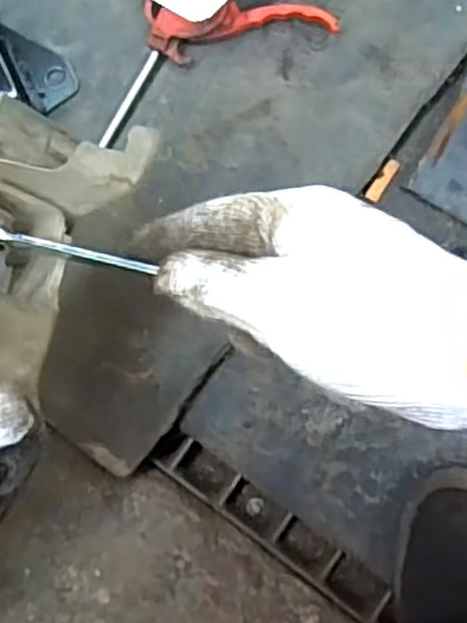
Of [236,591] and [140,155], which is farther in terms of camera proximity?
[236,591]

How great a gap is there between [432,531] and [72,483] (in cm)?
23.7

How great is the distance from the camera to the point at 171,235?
0.337 metres

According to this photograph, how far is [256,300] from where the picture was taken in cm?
30.0

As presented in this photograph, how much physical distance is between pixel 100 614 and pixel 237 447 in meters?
0.144

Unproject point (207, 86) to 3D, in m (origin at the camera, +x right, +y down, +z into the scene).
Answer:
(-0.018, -0.157, 0.518)

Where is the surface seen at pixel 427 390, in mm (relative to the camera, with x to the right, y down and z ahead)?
(70, 28, 281)

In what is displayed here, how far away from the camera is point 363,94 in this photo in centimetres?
51.1

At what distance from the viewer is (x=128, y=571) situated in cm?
53.8

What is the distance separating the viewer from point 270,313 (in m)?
0.298

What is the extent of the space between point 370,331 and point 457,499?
0.236 meters

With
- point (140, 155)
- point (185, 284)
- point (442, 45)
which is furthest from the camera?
point (442, 45)

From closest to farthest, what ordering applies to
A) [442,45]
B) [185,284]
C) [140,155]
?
[185,284] → [140,155] → [442,45]

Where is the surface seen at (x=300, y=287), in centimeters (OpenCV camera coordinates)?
(2.6, -1.0, 29.6)

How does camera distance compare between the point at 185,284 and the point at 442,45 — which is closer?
the point at 185,284

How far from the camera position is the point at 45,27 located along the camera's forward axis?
524 millimetres

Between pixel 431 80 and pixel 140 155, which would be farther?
pixel 431 80

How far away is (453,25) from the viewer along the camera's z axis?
50.6 cm

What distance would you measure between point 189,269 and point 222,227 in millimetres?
23

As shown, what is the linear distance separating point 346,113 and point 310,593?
0.328 m

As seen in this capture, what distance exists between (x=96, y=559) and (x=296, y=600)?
0.137m

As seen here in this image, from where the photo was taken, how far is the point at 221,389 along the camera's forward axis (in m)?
0.529

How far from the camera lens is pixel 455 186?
1.712 feet
